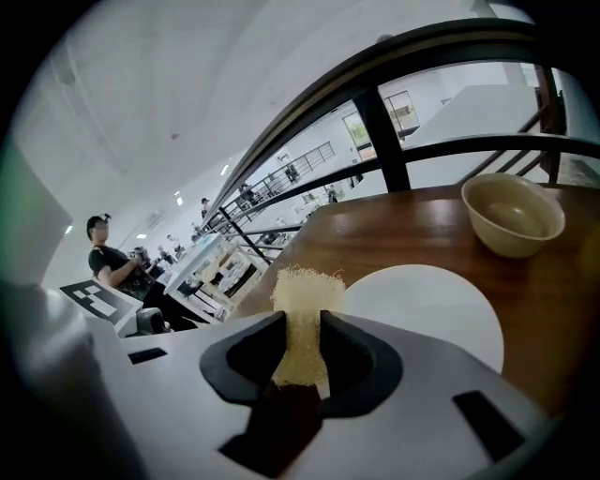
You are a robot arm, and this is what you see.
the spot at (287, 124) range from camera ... 33 cm
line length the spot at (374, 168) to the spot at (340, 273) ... 29 cm
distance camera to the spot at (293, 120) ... 31 cm
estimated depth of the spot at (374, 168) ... 31 cm
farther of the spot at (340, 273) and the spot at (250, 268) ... The spot at (250, 268)
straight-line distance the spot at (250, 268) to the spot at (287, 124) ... 97 cm
